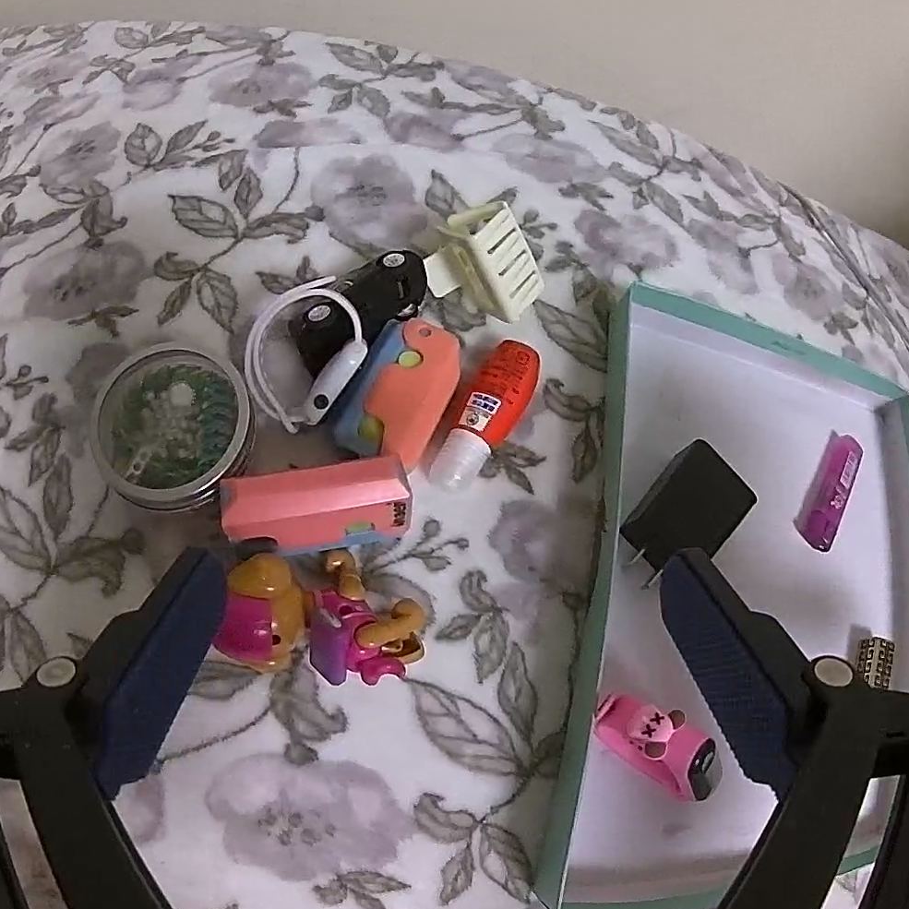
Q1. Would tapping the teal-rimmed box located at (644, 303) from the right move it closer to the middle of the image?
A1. yes

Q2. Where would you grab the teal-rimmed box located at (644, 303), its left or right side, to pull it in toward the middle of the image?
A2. left

